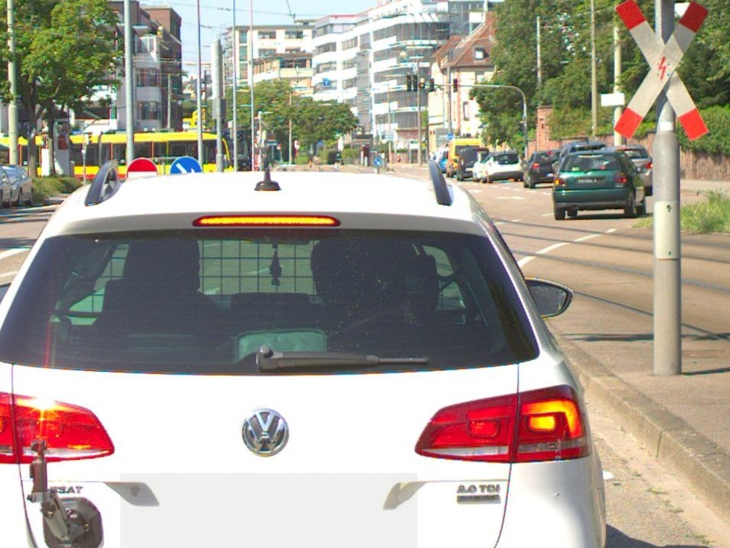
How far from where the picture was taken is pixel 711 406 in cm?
1389

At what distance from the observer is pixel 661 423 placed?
1337 centimetres

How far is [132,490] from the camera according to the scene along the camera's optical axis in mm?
6125

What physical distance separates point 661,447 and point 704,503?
65.9 inches

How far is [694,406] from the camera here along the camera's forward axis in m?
13.9

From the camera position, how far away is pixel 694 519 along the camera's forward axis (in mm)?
10895

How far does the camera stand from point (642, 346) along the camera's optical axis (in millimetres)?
17830

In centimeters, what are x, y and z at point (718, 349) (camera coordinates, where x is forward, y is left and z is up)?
(1802, -242, -51)

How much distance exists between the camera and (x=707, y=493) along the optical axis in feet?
38.0

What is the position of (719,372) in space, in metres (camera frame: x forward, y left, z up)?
(15.93, -2.14, -0.59)

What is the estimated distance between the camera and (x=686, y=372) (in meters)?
15.4

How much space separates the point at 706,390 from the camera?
14.9 metres

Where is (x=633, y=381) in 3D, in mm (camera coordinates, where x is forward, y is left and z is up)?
(15528, -1579, -627)
